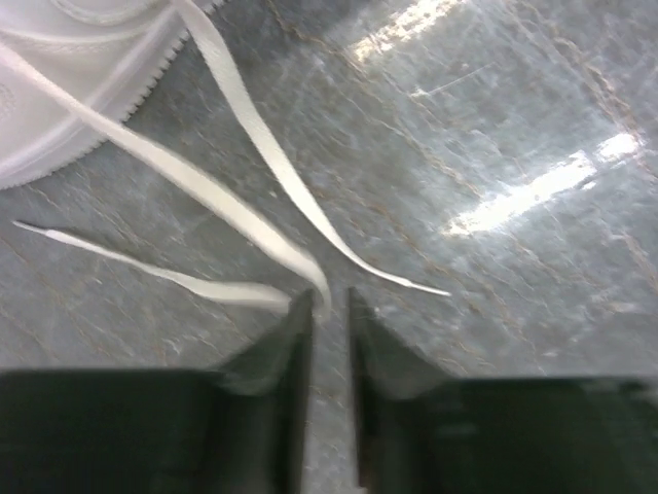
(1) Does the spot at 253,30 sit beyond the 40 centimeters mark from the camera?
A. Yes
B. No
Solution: B
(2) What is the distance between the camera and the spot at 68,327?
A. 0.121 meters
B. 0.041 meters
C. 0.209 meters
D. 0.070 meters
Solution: C
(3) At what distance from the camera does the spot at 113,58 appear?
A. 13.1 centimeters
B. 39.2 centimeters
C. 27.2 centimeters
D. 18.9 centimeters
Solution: A
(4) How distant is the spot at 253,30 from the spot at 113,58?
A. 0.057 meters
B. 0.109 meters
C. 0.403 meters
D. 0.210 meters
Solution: A
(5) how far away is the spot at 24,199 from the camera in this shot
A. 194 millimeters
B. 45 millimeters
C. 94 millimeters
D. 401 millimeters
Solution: A
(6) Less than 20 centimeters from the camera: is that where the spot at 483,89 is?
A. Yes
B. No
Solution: A
